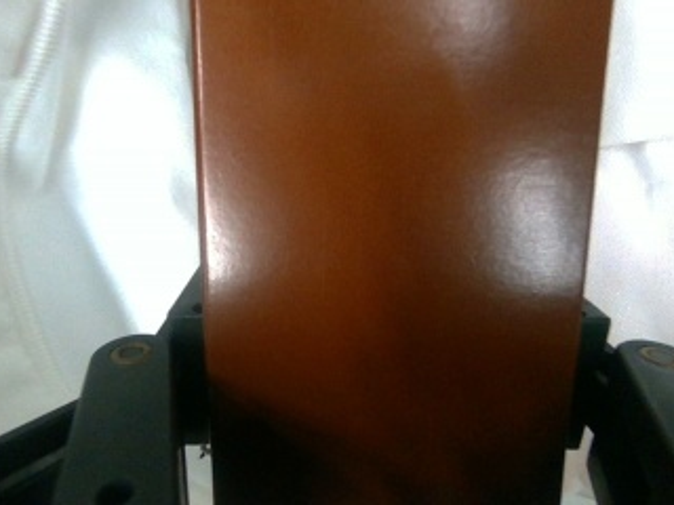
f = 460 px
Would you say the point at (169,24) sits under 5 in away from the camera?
No.
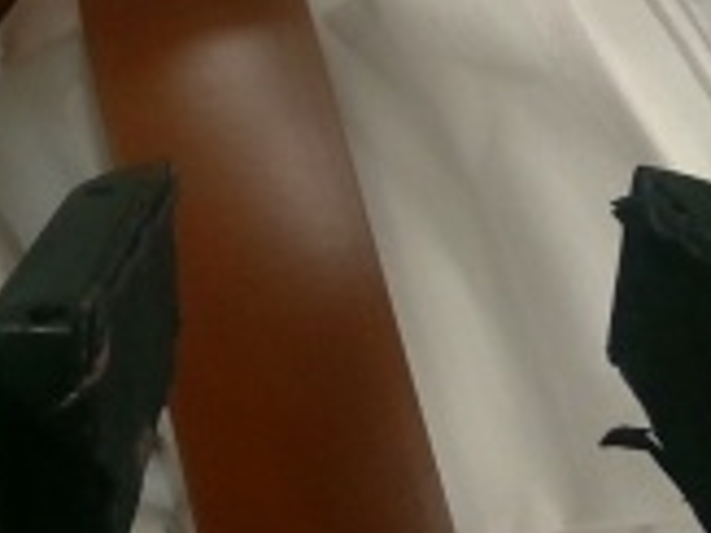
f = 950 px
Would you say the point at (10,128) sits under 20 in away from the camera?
Yes.
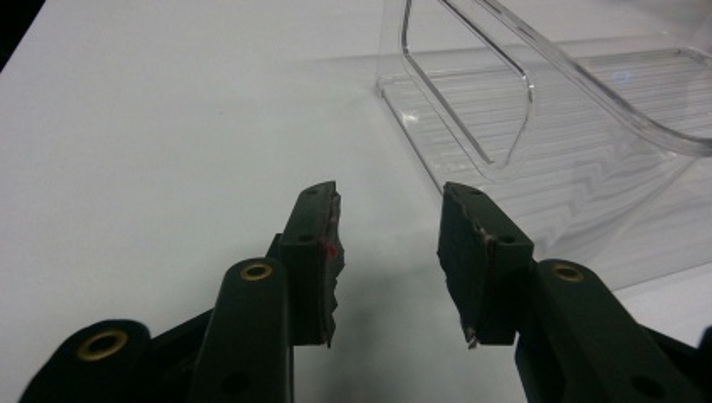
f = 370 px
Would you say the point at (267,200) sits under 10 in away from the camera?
Yes.
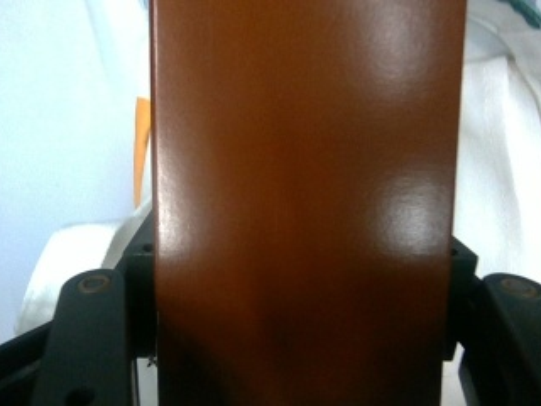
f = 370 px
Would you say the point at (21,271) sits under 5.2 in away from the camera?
No.
